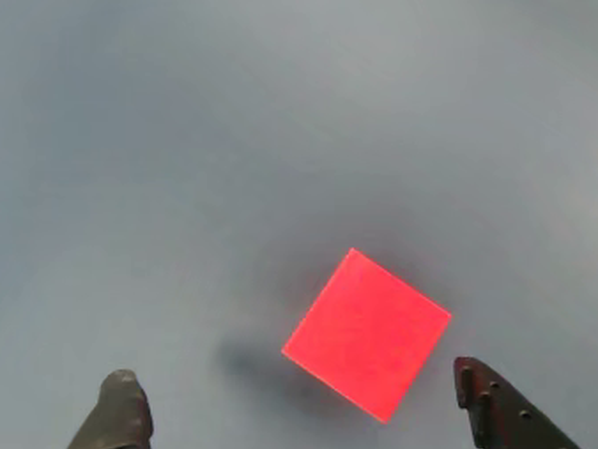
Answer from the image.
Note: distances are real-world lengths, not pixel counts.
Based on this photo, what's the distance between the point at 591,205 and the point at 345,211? ~10.9 centimetres
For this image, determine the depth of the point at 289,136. ~18.3 centimetres
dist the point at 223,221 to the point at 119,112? ~6.0 centimetres
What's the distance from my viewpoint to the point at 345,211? ~17.5 centimetres
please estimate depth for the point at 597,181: ~17.5 centimetres
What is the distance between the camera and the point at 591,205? ~17.3 centimetres
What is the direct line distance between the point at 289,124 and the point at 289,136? ~0.6 centimetres
